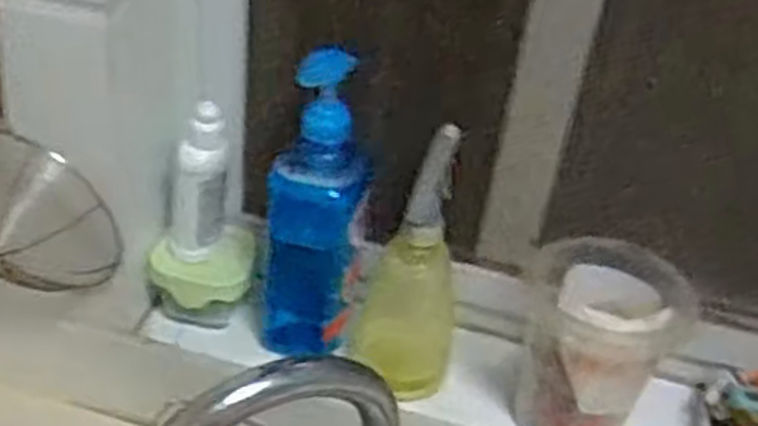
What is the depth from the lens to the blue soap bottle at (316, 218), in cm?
76.7
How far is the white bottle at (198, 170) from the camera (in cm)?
79.4
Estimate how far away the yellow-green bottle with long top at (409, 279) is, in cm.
74.9
